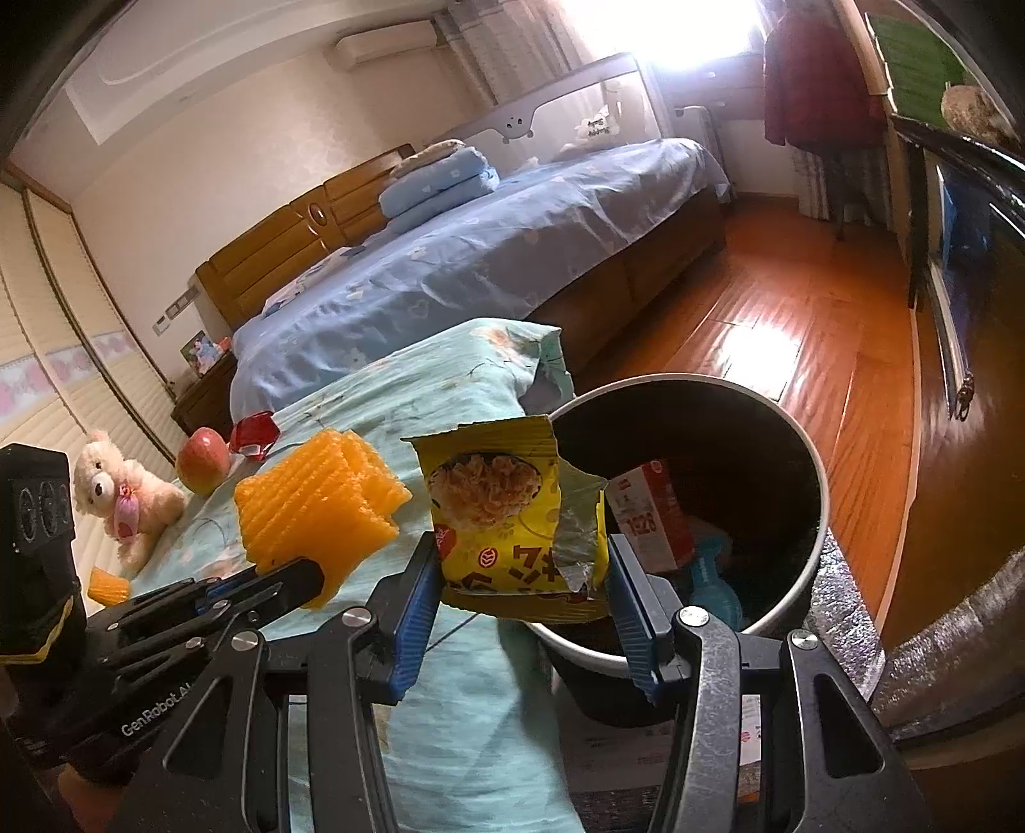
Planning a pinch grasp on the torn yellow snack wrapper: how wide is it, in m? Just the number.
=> 0.046
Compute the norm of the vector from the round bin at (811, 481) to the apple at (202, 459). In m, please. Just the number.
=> 0.617
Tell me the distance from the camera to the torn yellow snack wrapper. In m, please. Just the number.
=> 0.101
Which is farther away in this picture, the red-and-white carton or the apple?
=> apple
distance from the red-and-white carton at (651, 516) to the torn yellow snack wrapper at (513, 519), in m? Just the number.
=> 0.207
